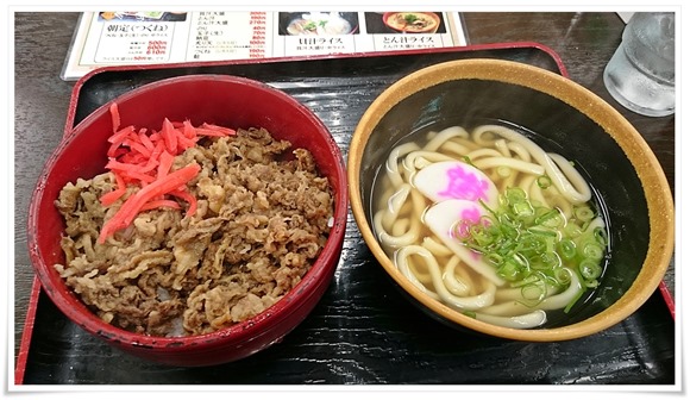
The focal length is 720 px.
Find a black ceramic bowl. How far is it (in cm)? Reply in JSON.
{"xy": [552, 131], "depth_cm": 40.5}
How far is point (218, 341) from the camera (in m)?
0.31
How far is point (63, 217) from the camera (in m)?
0.35
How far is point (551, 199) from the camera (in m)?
0.40
